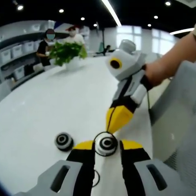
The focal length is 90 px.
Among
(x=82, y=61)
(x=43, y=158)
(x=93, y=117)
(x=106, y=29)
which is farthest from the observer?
(x=106, y=29)

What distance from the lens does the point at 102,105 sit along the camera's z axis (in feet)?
0.918

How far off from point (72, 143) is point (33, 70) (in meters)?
2.372

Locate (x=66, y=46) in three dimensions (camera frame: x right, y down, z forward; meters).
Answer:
(-0.278, -0.443, 0.621)

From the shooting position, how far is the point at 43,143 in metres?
0.167

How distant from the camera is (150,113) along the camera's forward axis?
0.236 meters

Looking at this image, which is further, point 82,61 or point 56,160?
point 82,61

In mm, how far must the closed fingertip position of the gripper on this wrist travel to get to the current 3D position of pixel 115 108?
64

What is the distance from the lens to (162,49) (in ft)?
10.682

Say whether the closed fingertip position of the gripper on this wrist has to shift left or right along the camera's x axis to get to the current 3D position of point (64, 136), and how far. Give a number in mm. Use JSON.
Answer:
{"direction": "left", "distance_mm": 88}

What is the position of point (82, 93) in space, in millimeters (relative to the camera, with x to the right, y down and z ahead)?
(-62, -18, 358)

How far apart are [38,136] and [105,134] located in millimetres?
184

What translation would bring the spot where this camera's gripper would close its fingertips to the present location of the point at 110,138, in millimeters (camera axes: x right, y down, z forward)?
(10, 18, 41)

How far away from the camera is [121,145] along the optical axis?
0.293 feet

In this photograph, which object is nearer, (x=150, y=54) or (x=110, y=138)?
(x=110, y=138)

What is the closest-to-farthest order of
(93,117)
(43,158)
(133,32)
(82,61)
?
(43,158) < (93,117) < (82,61) < (133,32)

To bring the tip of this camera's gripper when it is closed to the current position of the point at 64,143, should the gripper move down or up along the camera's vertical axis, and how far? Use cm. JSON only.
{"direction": "down", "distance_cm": 3.1}

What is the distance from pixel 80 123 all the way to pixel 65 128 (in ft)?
0.144

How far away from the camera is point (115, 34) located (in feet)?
12.691

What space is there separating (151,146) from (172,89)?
156mm

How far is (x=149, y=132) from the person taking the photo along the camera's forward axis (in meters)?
0.170

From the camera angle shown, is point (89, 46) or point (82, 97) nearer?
point (82, 97)

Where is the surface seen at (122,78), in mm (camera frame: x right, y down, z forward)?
(56, -47, 195)

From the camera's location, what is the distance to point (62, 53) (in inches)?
24.82

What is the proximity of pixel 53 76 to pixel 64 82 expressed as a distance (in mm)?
304

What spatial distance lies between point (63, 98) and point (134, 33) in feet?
16.836

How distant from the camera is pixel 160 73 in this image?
6.83 inches
